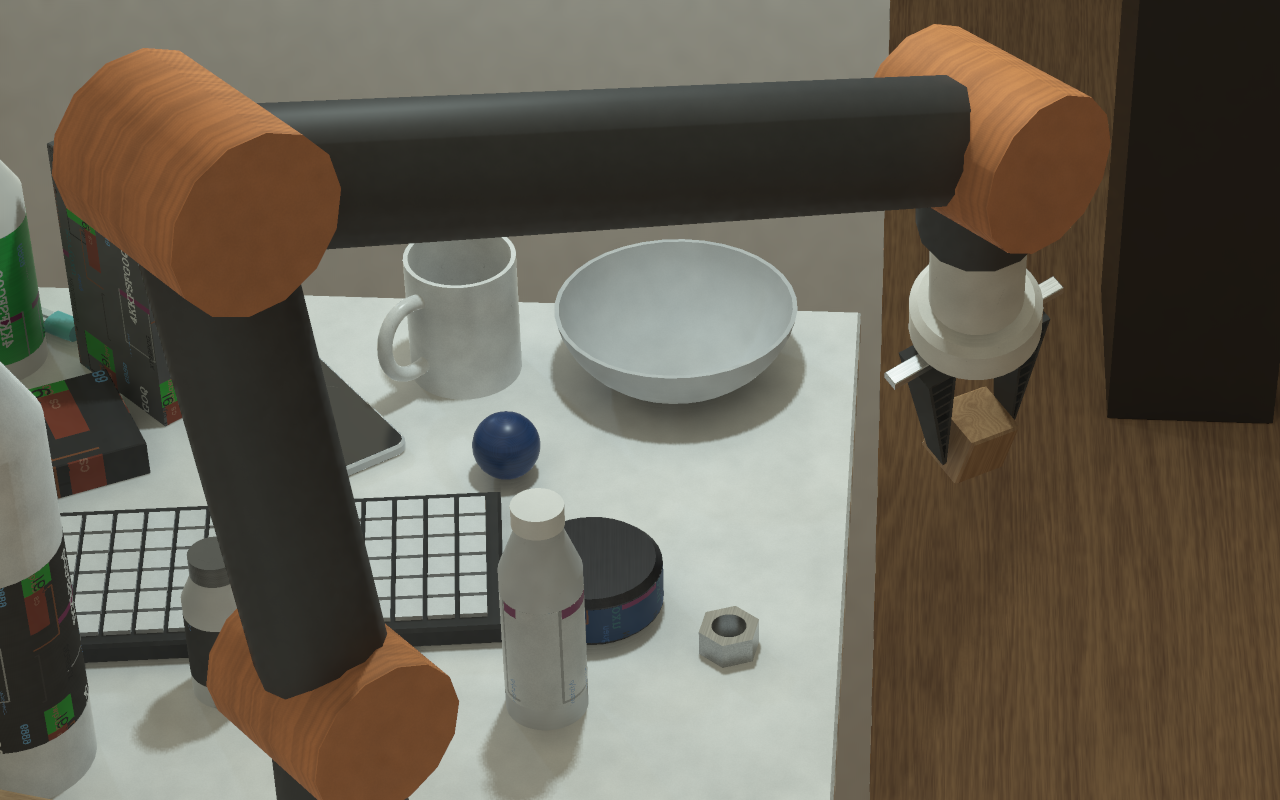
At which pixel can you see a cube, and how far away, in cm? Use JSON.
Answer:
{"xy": [977, 435], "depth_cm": 186.3}

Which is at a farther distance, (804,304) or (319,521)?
(804,304)

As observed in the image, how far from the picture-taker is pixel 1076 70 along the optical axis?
13.176ft

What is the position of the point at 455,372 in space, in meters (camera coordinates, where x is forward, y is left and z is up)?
(2.111, 0.119, 0.018)

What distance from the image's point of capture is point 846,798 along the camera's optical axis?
2.90m

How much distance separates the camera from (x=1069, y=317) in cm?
359.5

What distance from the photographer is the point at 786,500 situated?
203.1 centimetres

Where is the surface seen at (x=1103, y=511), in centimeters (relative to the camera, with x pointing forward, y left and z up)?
(332.0, -46.9, -11.3)

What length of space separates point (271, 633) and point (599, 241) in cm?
105.1

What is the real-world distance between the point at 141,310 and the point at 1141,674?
135.9 centimetres

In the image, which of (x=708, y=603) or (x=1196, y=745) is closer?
(x=708, y=603)

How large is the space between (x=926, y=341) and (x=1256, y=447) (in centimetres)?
170.6

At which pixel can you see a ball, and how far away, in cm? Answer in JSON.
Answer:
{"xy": [506, 445], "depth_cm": 202.6}

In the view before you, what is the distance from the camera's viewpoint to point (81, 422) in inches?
81.54

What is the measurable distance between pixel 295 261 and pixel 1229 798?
176.5cm

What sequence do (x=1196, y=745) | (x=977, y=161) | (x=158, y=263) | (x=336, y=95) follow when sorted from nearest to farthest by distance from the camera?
1. (x=158, y=263)
2. (x=977, y=161)
3. (x=336, y=95)
4. (x=1196, y=745)

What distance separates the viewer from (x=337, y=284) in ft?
8.58

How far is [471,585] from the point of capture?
1945mm

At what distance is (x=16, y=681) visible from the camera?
177.5 centimetres
